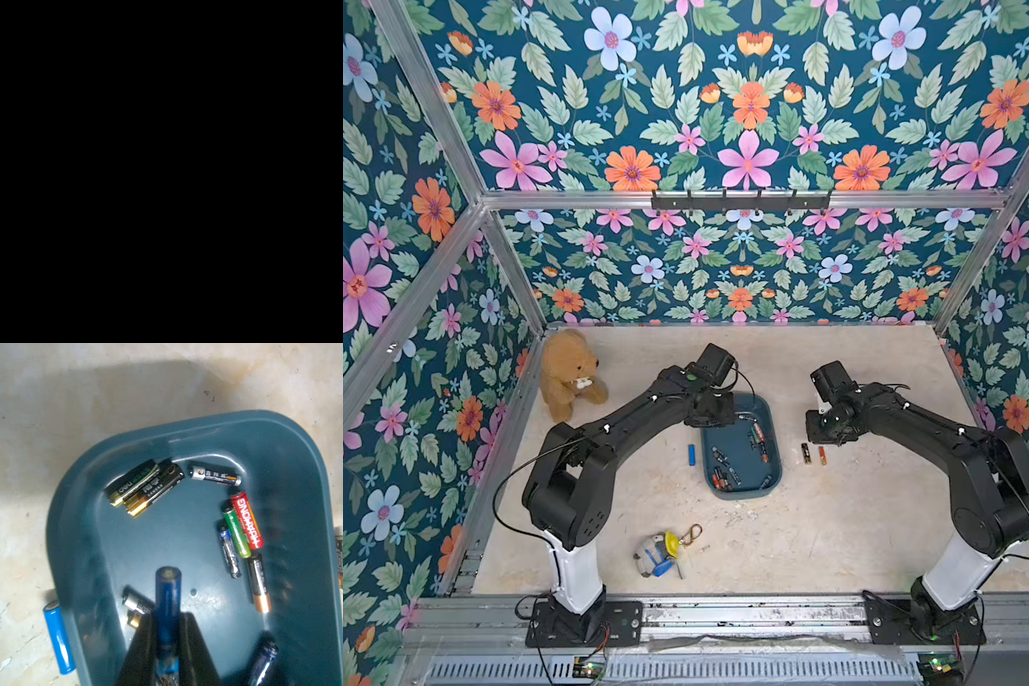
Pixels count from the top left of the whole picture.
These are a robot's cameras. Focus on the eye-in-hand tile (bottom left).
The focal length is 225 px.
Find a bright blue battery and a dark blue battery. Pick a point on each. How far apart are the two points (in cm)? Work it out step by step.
Bright blue battery: at (58, 636), depth: about 16.0 cm
Dark blue battery: at (168, 596), depth: about 8.3 cm
Offset across the image: about 10.1 cm
Depth offset = 16.0 - 8.3 = 7.7 cm
Total distance = sqrt(offset across the image^2 + depth offset^2) = sqrt(10.1^2 + 7.7^2) = 12.7 cm
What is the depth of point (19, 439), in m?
0.156
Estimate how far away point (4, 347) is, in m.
0.150
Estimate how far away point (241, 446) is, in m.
0.171
